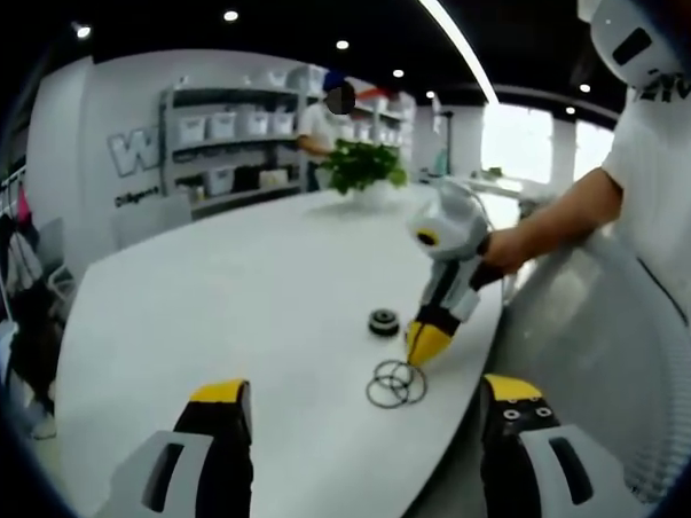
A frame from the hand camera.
The 3D distance between the point at <323, 304> and the point at <311, 324> comes to 0.055 m.
The camera is separated from the point at <261, 345> by 0.295 m.
Of the point at <440, 374> and the point at <323, 304>, the one in front from the camera's view is the point at <440, 374>.
